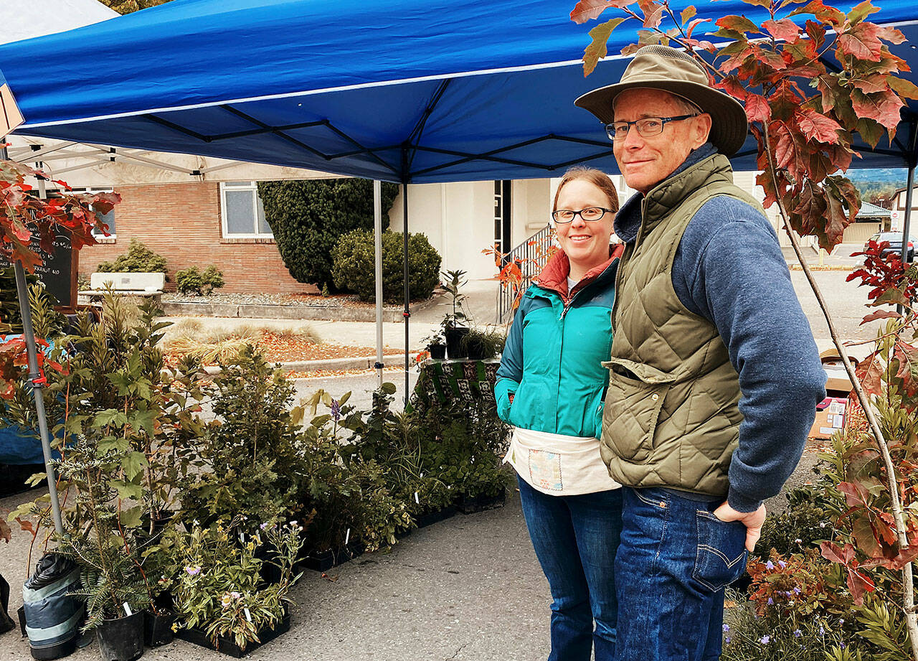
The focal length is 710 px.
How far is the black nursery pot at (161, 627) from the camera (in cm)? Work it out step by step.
Opposite edges: (152, 611), (152, 648)
Actual size: about 15.2 cm
Size in the image = 648 - 611 = 37 px
Depth = focal length * actual size / size in the image = 710 * 15.2 / 37 = 291.7 cm
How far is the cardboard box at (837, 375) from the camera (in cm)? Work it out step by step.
Opposite edges: (833, 348), (833, 397)
Actual size: about 36.0 cm
Size in the image = 397 - 348 = 49 px
Depth = focal length * actual size / size in the image = 710 * 36.0 / 49 = 521.6 cm
